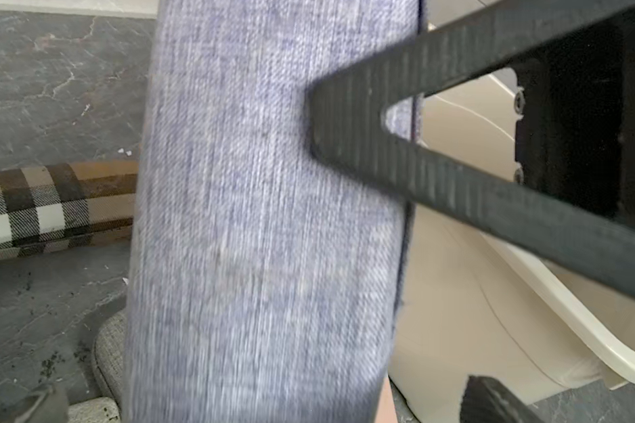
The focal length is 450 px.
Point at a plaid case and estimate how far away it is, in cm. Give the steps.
Location: (22, 212)
Opposite edges: (30, 167), (43, 252)
Span in the image = sqrt((43 - 30)^2 + (252 - 167)^2) = 86 px
Actual span ≈ 5.9 cm
Distance from the camera = focal length * actual span / span in the image = 450 * 5.9 / 86 = 30.9 cm
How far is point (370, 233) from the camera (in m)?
0.096
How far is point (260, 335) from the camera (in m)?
0.094
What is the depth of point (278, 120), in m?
0.094
